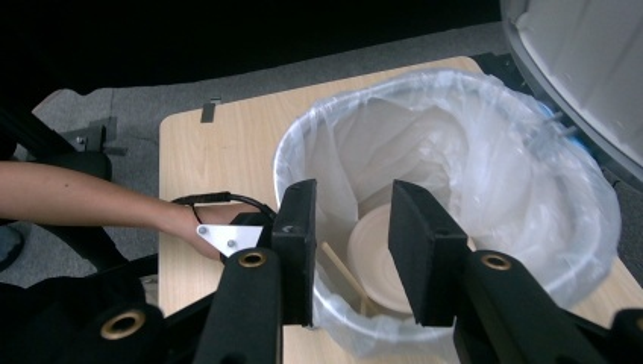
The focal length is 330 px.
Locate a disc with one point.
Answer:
(379, 257)

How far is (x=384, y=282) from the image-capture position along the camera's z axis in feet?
1.230

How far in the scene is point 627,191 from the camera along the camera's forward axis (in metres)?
1.210

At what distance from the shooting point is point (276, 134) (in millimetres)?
557

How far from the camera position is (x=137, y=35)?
1114 mm

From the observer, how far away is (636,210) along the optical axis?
3.846 feet

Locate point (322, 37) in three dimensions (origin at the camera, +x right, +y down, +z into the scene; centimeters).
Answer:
(0.4, -57.5, 130.7)

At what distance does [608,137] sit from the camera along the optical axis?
20.3 centimetres

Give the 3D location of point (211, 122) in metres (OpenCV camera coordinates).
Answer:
(-0.191, -0.104, 0.574)

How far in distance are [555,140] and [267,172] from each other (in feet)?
1.256

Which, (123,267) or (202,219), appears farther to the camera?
(123,267)

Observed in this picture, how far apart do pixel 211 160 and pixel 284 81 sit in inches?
38.31

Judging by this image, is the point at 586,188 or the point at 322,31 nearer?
the point at 586,188

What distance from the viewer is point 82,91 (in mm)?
1252

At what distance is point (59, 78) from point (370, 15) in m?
1.175

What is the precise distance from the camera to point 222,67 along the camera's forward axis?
1314 millimetres

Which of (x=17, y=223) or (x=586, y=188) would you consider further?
(x=17, y=223)

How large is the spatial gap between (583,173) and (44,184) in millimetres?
518
